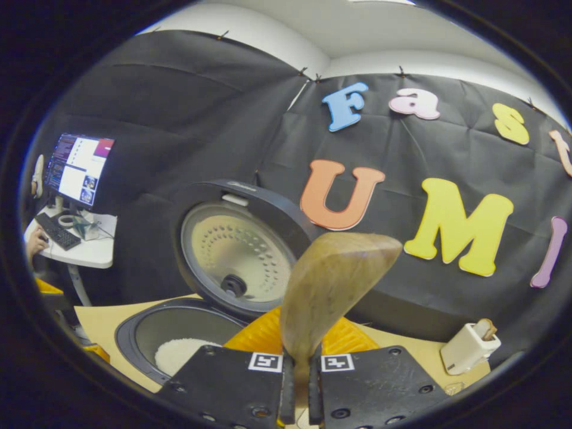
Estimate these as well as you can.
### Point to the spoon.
[332, 286]

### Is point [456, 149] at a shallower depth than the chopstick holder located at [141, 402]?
no chopstick holder in view

